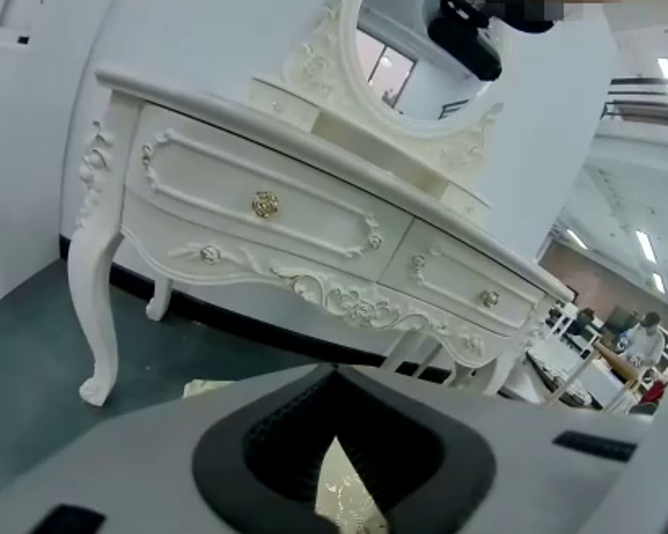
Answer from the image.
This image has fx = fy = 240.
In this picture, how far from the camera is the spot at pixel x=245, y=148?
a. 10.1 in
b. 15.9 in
a

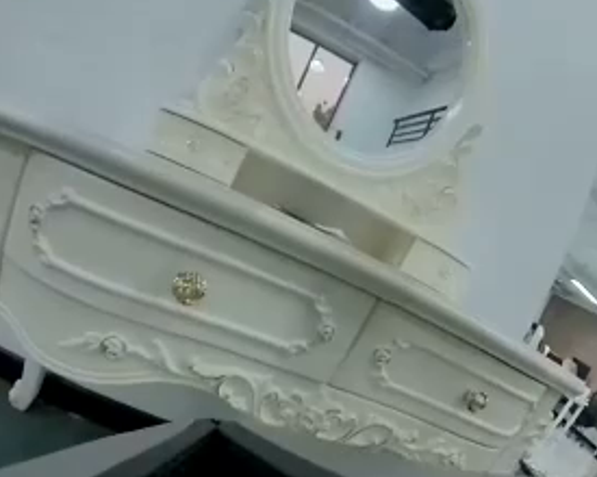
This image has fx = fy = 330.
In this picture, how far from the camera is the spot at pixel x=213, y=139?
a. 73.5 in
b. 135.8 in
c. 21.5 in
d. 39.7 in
c

